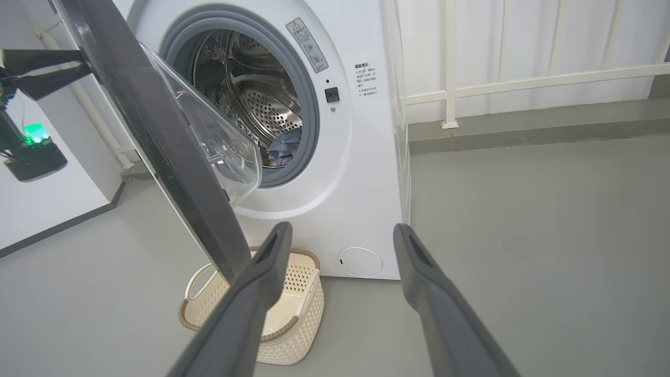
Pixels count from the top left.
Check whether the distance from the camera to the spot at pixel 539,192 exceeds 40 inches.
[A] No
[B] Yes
A

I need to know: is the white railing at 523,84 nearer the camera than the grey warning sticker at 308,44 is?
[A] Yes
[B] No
B

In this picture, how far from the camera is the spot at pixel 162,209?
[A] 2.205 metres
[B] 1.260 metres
B

